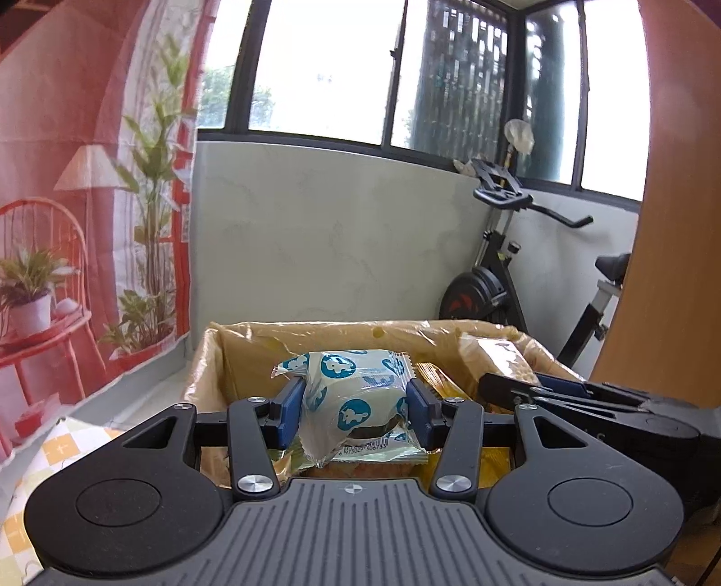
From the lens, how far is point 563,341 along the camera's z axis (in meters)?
1.20

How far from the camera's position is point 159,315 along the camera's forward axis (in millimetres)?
1068

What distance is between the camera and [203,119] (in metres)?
1.31

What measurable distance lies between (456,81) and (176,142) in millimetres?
1497

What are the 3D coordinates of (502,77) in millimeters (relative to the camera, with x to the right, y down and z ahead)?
(906, -1388, 1569)

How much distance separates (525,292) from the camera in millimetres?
1459

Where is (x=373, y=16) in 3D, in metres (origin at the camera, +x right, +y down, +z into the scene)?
(0.104, -1.514, 1.288)

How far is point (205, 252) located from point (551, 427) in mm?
1509

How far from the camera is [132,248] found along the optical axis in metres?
0.89

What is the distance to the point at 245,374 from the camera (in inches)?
10.16

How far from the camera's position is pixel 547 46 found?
128.5 cm

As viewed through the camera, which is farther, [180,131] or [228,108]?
[228,108]

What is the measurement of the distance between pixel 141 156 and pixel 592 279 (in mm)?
1633

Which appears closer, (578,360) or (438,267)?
(578,360)

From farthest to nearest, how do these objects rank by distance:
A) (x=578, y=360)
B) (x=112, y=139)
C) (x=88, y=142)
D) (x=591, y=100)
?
(x=591, y=100) → (x=578, y=360) → (x=112, y=139) → (x=88, y=142)

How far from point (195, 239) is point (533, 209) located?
1487 millimetres

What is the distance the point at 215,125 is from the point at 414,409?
1644mm

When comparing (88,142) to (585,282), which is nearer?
(88,142)

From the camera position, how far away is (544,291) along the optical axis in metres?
1.34

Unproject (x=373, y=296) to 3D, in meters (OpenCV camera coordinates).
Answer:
(0.095, -0.040, 1.675)

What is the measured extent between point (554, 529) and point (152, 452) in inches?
3.39

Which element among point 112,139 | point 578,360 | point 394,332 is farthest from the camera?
point 578,360

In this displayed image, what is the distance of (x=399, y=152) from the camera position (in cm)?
155.6
